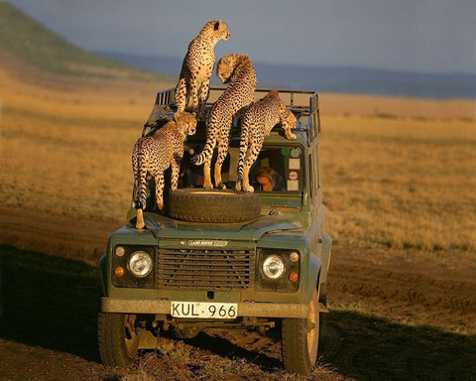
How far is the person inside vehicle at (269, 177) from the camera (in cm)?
1806.2
